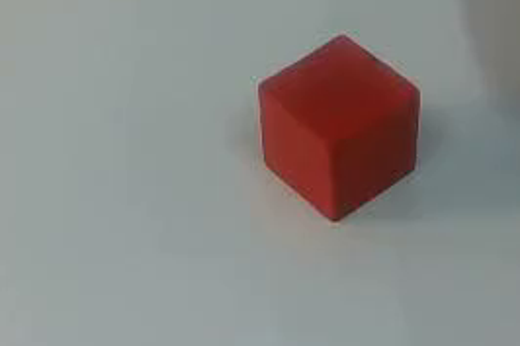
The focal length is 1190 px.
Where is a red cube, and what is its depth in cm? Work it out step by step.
Position in the image: (341, 112)
Edges: (271, 169), (408, 81)
Size in pixels = √((408 − 271)² + (169 − 81)²) = 163 px
Actual size ≈ 7.2 cm
Distance = focal length × actual size / size in pixels = 1190 × 7.2 / 163 = 52.6 cm
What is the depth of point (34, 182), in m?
0.54
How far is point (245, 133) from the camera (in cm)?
55.3
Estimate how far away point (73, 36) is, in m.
0.60
